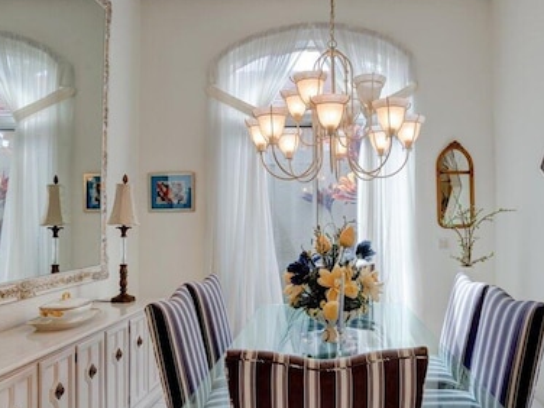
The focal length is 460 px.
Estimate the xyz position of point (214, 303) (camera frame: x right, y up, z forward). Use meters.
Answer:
(-0.30, -0.55, 2.58)

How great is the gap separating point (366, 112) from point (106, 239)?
217cm

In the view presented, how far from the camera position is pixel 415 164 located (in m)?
3.86

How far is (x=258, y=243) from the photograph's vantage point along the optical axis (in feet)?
12.9

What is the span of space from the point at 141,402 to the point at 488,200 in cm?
311

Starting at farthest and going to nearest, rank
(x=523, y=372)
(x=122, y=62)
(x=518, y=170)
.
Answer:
(x=122, y=62) > (x=518, y=170) > (x=523, y=372)

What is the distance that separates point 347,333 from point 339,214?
188 centimetres

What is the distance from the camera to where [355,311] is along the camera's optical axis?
2.11 m

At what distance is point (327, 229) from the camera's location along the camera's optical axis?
401 cm

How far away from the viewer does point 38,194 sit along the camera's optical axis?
2.72 m

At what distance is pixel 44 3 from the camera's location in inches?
113

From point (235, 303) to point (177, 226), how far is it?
2.76ft

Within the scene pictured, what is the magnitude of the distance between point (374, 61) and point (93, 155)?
2.35 m

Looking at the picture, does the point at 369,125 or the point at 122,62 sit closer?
the point at 369,125

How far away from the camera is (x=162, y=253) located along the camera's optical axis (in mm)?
4126

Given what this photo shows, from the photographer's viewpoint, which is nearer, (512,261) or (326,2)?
(512,261)

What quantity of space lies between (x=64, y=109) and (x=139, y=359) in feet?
5.32

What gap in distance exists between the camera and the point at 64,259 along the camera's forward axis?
298 centimetres

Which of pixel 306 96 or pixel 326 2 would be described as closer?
pixel 306 96

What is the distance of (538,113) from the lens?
2.99 m

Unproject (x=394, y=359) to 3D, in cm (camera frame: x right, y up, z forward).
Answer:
(29, -37, 105)

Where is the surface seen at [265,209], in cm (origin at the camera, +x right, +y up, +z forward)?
(-4, -5, 395)

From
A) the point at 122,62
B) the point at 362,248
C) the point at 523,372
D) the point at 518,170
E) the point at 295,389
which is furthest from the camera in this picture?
the point at 122,62
